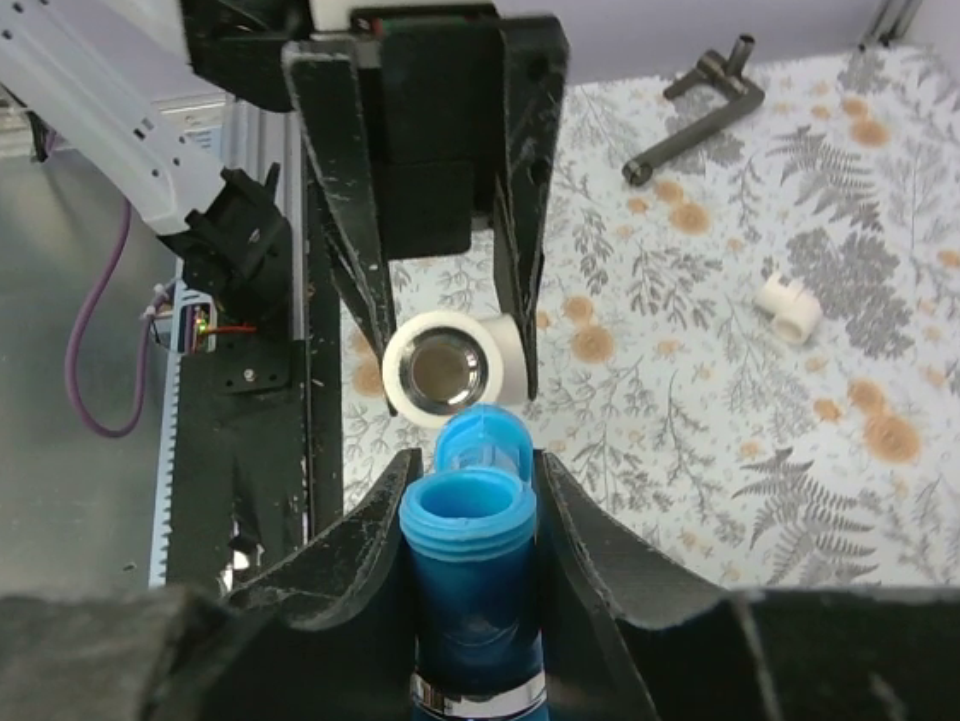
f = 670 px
- Which of the white elbow fitting at (x=448, y=361) or the stubby white cylindrical fitting at (x=783, y=298) could a straight wire from the camera reach using the shorter length? Format: JSON
- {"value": "the white elbow fitting"}
- In a mirror-image copy of the picture, is the white elbow fitting at (x=448, y=361) farther right than the stubby white cylindrical fitting at (x=783, y=298)? Format: JSON
- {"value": "yes"}
- If a torch held at the camera lights two identical objects, which ends up lit more strongly, the white elbow fitting at (x=448, y=361) or the stubby white cylindrical fitting at (x=783, y=298)? Format: JSON
- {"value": "the white elbow fitting"}
